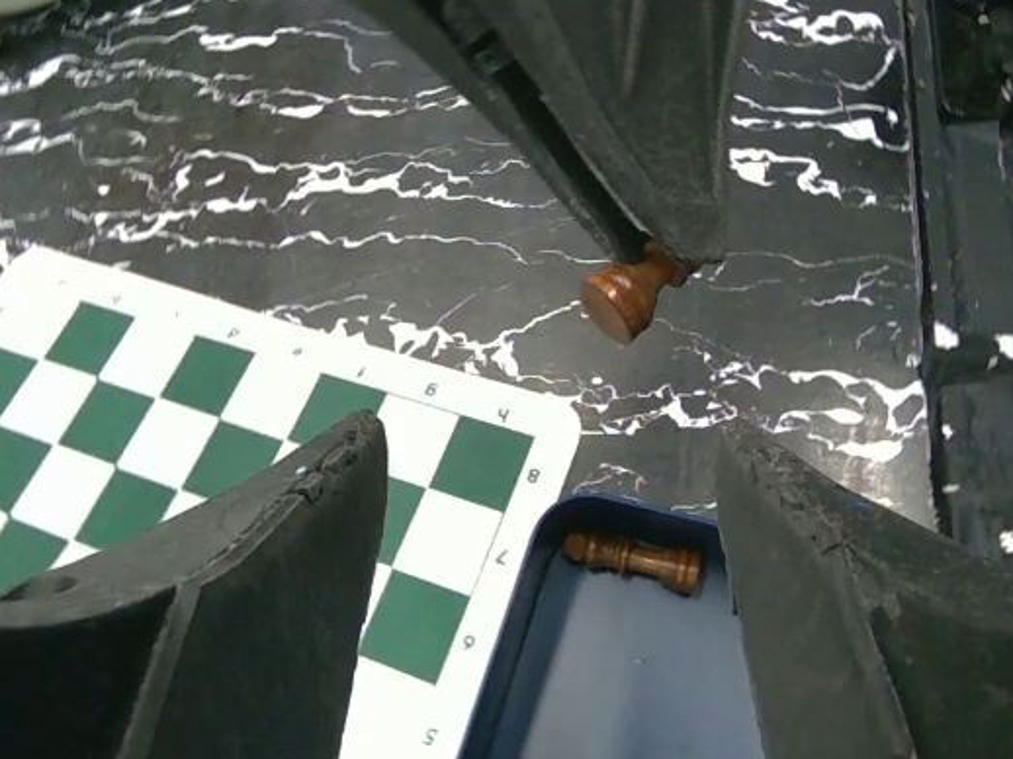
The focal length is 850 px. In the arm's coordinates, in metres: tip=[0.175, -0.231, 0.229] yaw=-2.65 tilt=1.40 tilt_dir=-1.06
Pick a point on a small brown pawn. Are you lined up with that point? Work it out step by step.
Small brown pawn: pixel (603, 552)
Going straight down, the gripper lands at: (603, 642)
Gap right in the image: about 0.001 m
Gap up in the image: about 0.032 m
Image right, in the arm's axes = (cos(yaw), sin(yaw)) = (cos(-2.65), sin(-2.65)) = (-0.882, -0.472)
Image up, in the arm's axes = (-sin(yaw), cos(yaw)) = (0.472, -0.882)
Move = gap right * image right + gap up * image up = 0.001 * (-0.882, -0.472) + 0.032 * (0.472, -0.882) = (0.014, -0.029) m
Goal = tip + move = (0.175, -0.231) + (0.014, -0.029) = (0.189, -0.260) m
Length of the move = sqrt(0.014^2 + (-0.029)^2) = 0.032 m
Lined up (within 0.02 m)? 0.032 >= 0.02, so no
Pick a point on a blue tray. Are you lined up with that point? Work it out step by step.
Blue tray: pixel (615, 713)
Going straight down, the gripper lands at: (603, 642)
Gap right in the image: about 0.003 m
Gap up in the image: about -0.026 m
Image right, in the arm's axes = (cos(yaw), sin(yaw)) = (cos(-2.65), sin(-2.65)) = (-0.882, -0.472)
Image up, in the arm's axes = (-sin(yaw), cos(yaw)) = (0.472, -0.882)
Move = gap right * image right + gap up * image up = 0.003 * (-0.882, -0.472) + (-0.026) * (0.472, -0.882) = (-0.015, 0.022) m
Goal = tip + move = (0.175, -0.231) + (-0.015, 0.022) = (0.160, -0.209) m
Length of the move = sqrt((-0.015)^2 + 0.022^2) = 0.027 m
Lined up (within 0.02 m)? 0.027 >= 0.02, so no
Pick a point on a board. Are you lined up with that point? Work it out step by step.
Board: pixel (118, 392)
Going straight down, the gripper lands at: (603, 642)
Gap right in the image: about -0.237 m
Gap up in the image: about 0.121 m
Image right, in the arm's axes = (cos(yaw), sin(yaw)) = (cos(-2.65), sin(-2.65)) = (-0.882, -0.472)
Image up, in the arm's axes = (-sin(yaw), cos(yaw)) = (0.472, -0.882)
Move = gap right * image right + gap up * image up = -0.237 * (-0.882, -0.472) + 0.121 * (0.472, -0.882) = (0.266, 0.005) m
Goal = tip + move = (0.175, -0.231) + (0.266, 0.005) = (0.441, -0.226) m
Length of the move = sqrt(0.266^2 + 0.005^2) = 0.266 m
Lined up (within 0.02 m)? 0.266 >= 0.02, so no
